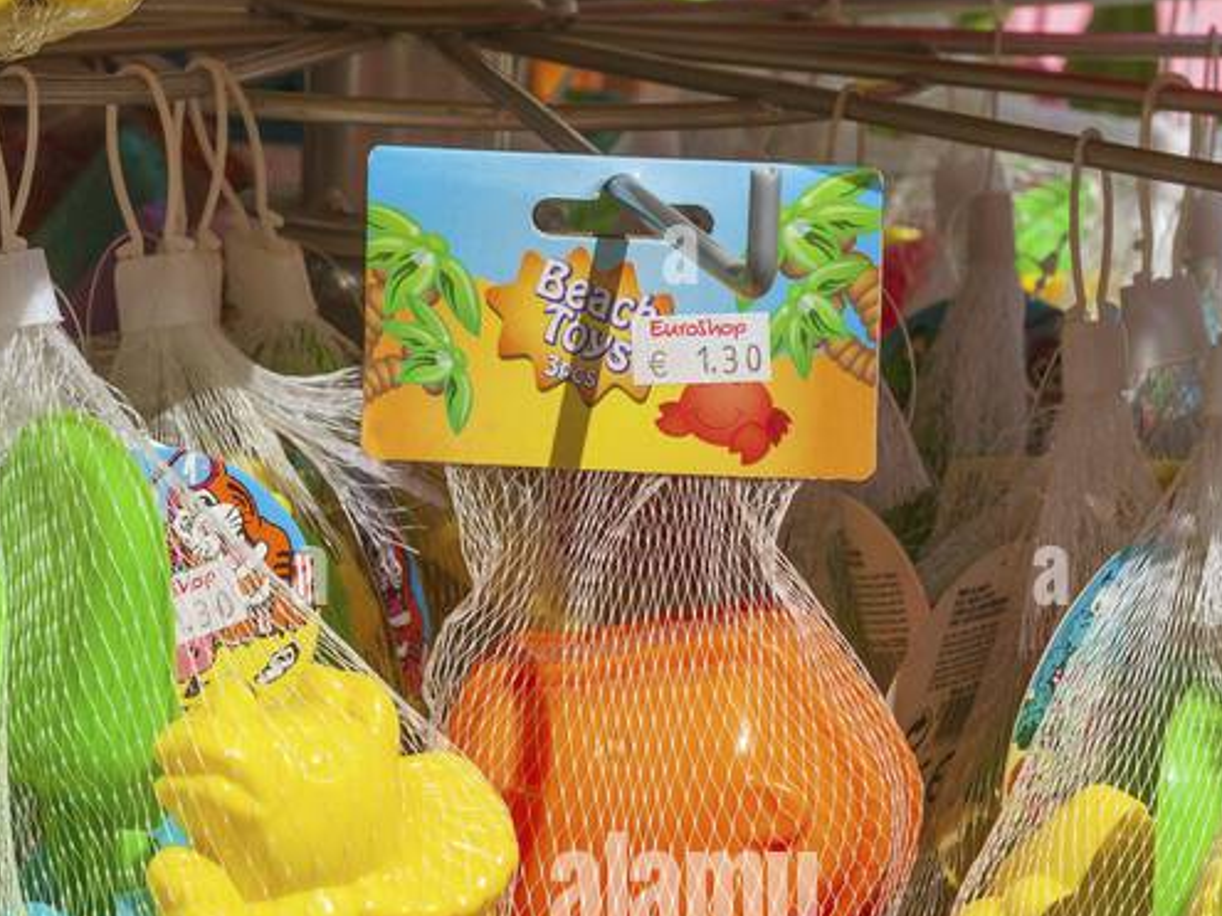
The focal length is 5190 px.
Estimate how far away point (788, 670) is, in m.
1.366
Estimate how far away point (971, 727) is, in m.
1.484
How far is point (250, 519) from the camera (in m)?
1.357
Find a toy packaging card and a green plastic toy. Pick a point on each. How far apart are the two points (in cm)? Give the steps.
Toy packaging card: pixel (623, 314), depth ≈ 134.2 cm
Green plastic toy: pixel (85, 628), depth ≈ 132.1 cm
Offset in the image plane ≈ 16.0 cm
Depth offset = 134.2 - 132.1 = 2.1 cm
Straight-line distance = √(offset in the image plane² + depth offset²) = √(16.0² + 2.1²) = 16.1 cm
